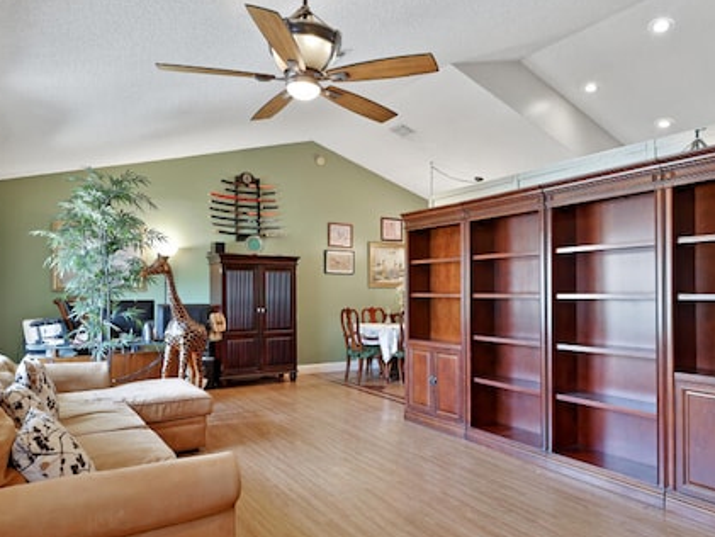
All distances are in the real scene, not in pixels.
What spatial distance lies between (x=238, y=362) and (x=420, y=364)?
3.11m

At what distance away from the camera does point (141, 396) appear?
390 cm

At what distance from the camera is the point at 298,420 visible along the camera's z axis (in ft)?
16.7

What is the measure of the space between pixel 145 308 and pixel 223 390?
1.44 meters

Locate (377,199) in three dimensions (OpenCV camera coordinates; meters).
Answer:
(0.35, -1.16, 8.94)

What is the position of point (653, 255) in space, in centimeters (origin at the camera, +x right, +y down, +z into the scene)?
(193, -8, 338)

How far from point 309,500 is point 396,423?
1.93 m

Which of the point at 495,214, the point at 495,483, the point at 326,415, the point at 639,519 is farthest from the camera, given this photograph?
the point at 326,415

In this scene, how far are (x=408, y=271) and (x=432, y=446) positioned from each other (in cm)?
170

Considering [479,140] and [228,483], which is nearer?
[228,483]

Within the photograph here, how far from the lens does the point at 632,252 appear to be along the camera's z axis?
3.48 metres

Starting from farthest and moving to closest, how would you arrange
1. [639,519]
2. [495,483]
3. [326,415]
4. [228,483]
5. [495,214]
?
[326,415]
[495,214]
[495,483]
[639,519]
[228,483]

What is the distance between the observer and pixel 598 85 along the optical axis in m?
5.38

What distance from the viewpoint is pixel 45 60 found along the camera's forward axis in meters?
3.10

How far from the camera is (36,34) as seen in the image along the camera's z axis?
2.78 meters

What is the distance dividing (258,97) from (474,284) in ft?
8.35

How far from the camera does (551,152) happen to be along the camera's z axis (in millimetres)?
5918

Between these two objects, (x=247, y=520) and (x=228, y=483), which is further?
(x=247, y=520)

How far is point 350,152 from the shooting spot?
8323 millimetres

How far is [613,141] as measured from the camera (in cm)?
612

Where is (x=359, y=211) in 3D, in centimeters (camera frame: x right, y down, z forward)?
(3, -94, 876)

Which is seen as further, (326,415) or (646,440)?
(326,415)

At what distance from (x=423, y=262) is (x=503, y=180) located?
3.56 ft
